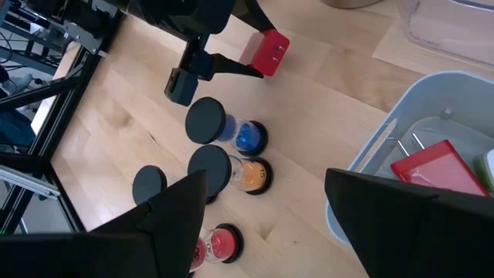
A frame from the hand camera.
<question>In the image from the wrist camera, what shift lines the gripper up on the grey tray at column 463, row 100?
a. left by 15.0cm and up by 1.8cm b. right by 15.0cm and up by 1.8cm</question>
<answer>b. right by 15.0cm and up by 1.8cm</answer>
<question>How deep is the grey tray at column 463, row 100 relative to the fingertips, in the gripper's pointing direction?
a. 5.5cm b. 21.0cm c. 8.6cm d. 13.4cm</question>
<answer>c. 8.6cm</answer>
